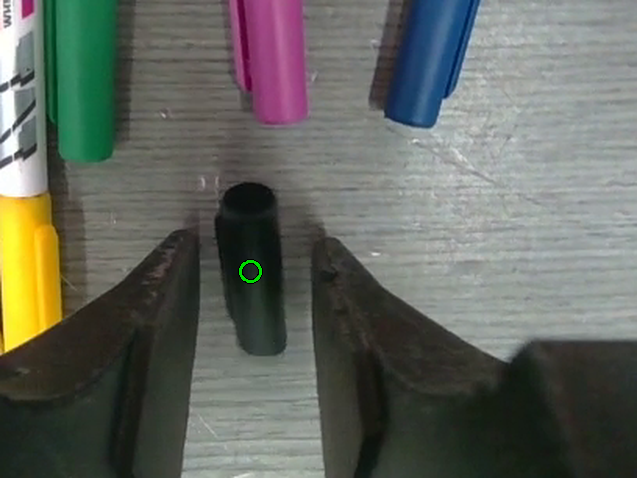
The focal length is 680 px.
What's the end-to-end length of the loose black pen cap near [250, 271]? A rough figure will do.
about 4 cm
